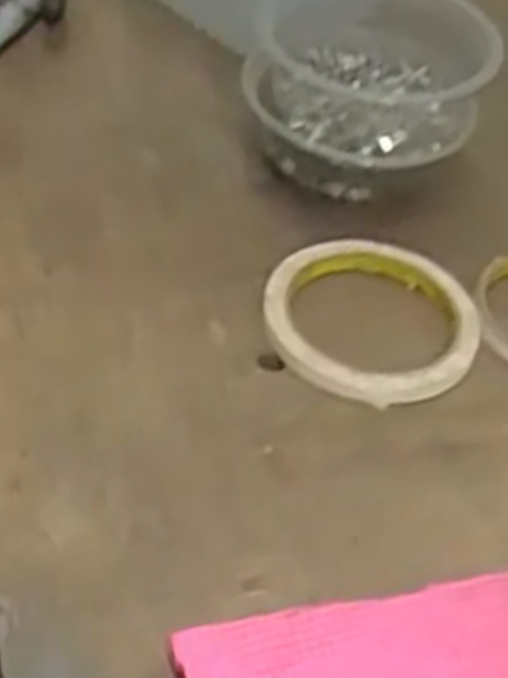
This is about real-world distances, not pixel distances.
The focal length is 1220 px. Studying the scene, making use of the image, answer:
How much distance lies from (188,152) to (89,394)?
0.178 meters

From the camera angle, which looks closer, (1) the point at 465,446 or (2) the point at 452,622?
(2) the point at 452,622

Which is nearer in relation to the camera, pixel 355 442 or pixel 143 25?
pixel 355 442

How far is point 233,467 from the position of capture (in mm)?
489

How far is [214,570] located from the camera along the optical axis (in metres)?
0.451

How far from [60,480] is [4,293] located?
0.114 m

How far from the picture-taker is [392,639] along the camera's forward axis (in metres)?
0.422

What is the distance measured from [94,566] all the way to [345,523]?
9.8 cm

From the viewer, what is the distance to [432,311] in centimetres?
56.4

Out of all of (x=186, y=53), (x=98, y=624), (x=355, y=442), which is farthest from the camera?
(x=186, y=53)

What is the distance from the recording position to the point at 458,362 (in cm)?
54.2

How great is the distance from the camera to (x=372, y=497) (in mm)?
482

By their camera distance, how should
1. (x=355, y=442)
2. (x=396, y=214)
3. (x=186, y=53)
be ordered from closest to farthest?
1. (x=355, y=442)
2. (x=396, y=214)
3. (x=186, y=53)

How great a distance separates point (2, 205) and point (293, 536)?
0.808 ft

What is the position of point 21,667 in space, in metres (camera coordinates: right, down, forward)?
(-0.081, 0.114, 0.415)

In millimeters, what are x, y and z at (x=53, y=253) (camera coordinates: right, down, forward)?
(-93, -39, 577)

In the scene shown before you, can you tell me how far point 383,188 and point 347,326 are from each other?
10.3 centimetres

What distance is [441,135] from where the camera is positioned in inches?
23.66

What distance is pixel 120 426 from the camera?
497mm

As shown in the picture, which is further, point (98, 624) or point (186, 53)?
point (186, 53)

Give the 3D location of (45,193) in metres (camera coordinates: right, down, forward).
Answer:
(-0.102, -0.070, 0.612)

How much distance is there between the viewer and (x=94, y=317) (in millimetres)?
542

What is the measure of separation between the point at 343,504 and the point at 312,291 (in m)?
0.123
